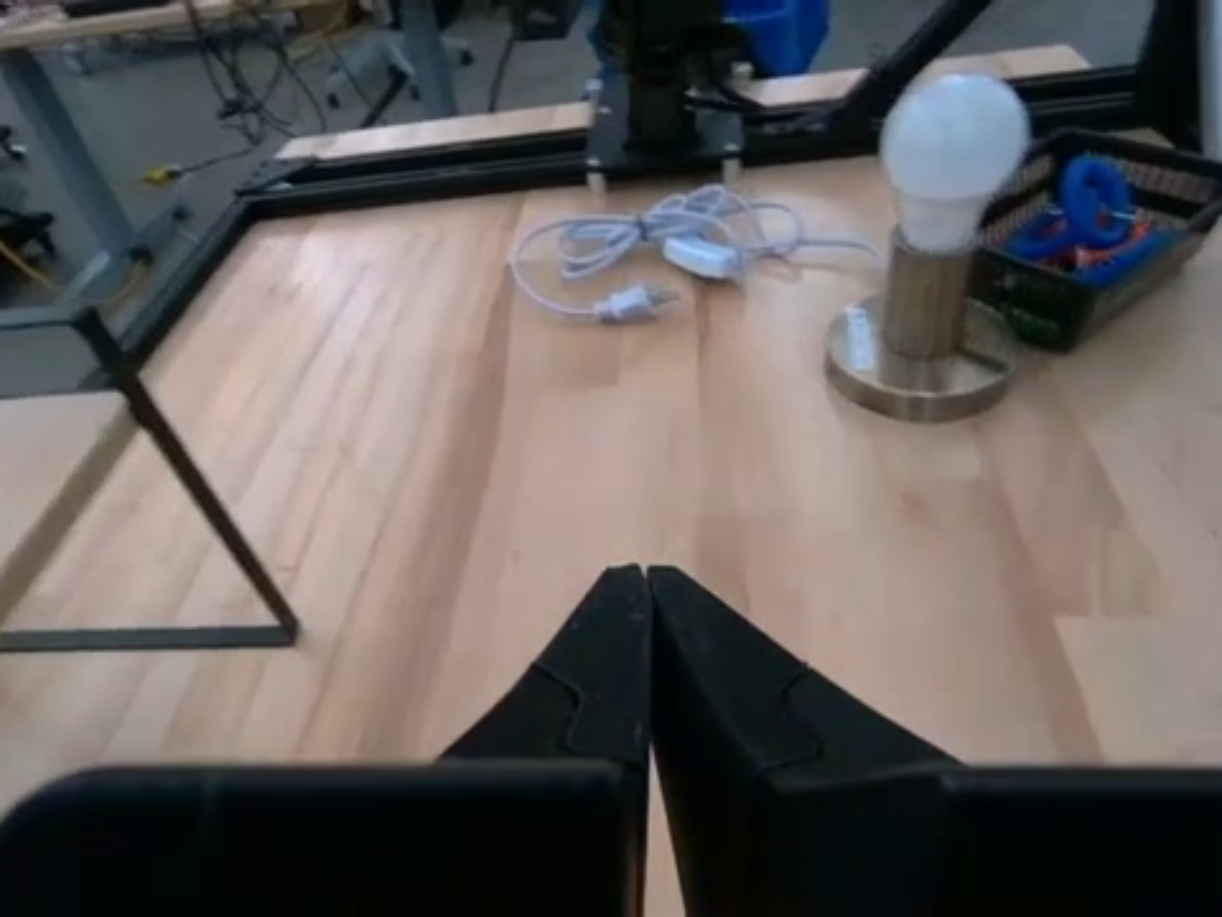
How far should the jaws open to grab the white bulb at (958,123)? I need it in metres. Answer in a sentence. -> From the image, the width of the white bulb at (958,123) is estimated at 0.058 metres.
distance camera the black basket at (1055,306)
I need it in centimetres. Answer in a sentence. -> The distance from the camera to the black basket at (1055,306) is 42.5 centimetres.
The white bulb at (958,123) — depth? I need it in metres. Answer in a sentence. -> The camera sees the white bulb at (958,123) at a depth of 0.352 metres.
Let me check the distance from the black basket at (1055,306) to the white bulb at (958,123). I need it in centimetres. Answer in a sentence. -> The straight-line distance between the black basket at (1055,306) and the white bulb at (958,123) is 12.9 centimetres.
